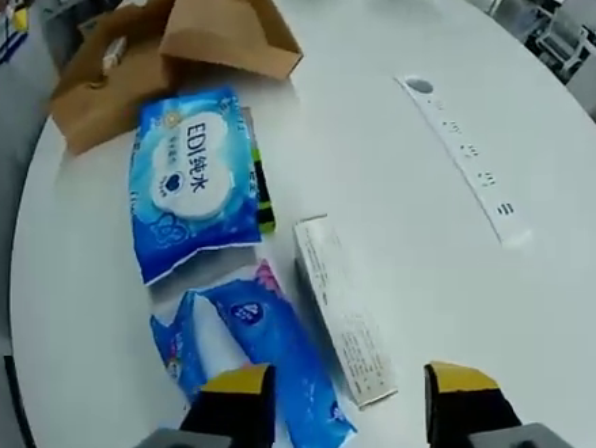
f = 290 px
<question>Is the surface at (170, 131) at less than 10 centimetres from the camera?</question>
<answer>no</answer>
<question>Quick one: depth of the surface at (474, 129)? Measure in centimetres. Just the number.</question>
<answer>31.5</answer>
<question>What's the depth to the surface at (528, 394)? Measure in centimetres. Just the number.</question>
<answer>16.6</answer>
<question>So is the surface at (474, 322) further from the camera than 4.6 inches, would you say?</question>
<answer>yes</answer>
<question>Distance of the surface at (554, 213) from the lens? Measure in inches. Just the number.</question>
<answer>10.2</answer>
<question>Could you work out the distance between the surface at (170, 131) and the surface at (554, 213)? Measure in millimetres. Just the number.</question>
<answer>459</answer>
